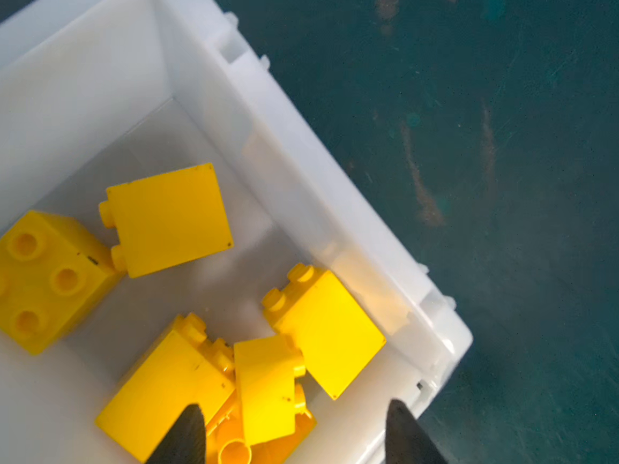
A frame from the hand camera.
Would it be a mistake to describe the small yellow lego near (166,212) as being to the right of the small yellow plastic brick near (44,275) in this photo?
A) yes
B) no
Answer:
B)
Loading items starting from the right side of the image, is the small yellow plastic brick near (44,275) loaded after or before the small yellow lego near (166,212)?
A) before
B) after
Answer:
B)
